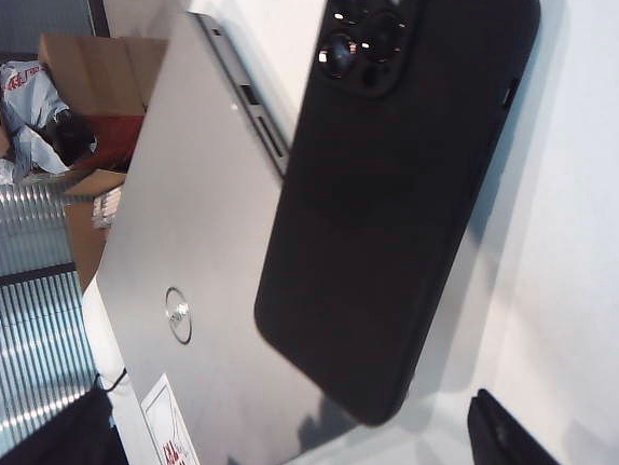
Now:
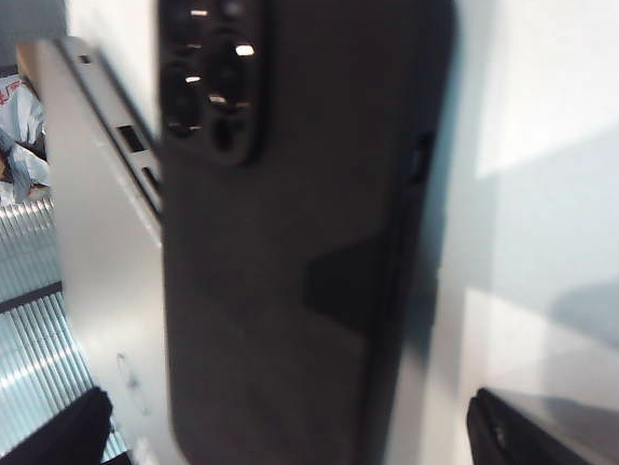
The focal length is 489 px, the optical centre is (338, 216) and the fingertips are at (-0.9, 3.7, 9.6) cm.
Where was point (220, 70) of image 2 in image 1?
[377, 36]
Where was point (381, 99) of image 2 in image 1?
[492, 56]
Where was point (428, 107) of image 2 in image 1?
[519, 63]
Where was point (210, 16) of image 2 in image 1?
[377, 2]
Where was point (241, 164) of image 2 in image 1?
[381, 96]
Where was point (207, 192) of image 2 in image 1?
[345, 118]
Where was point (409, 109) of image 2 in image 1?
[510, 61]
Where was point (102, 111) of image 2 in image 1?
[231, 72]
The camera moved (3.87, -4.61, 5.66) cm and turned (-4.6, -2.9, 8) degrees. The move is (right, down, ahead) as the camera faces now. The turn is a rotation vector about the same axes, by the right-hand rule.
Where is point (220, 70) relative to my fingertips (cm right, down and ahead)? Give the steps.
Match in image 1: (377, 36)
Lens distortion: small
Corrected for the turn = (377, 36) rotated by (4.6, 2.9, -8) degrees = (374, -16)
Disparity in x = 374 - 220 = 154 px
Pixels from centre = 374 - 338 = 36 px
Depth = (focal length · move right - pixels from centre · move ahead) / disparity = (489 · 3.87 - 36 · 5.66) / 154 = (1892.43 - 203.76) / 154 = 1688.67 / 154 = 11.0 cm
Right of the camera = (x - centre x) · depth / focal length = (220 - 338) · 11.0 / 489 = -2.7 cm
Down from the camera = (y - centre y) · depth / focal length = (70 - 216) · 11.0 / 489 = -3.3 cm
Offset = (right, down, depth) - fingertips = (-2.7, -3.3, 11.0) - (-0.9, 3.7, 9.6) = (-1.8, -7.0, 1.4) cm
Between the fingers? no
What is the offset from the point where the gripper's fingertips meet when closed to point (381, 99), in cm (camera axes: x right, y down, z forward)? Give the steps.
Match in image 1: (492, 56)
Lens distortion: small
Corrected for the turn = (492, 56) rotated by (4.6, 2.9, -8) degrees = (497, -15)
Disparity in x = 497 - 381 = 116 px
Pixels from centre = 497 - 338 = 159 px
Depth = (focal length · move right - pixels from centre · move ahead) / disparity = (489 · 3.87 - 159 · 5.66) / 116 = (1892.43 - 899.94) / 116 = 992.49 / 116 = 8.6 cm
Right of the camera = (x - centre x) · depth / focal length = (381 - 338) · 8.6 / 489 = 0.8 cm
Down from the camera = (y - centre y) · depth / focal length = (99 - 216) · 8.6 / 489 = -2.1 cm
Offset = (right, down, depth) - fingertips = (0.8, -2.1, 8.6) - (-0.9, 3.7, 9.6) = (1.7, -5.8, -1.0) cm
Between the fingers? no
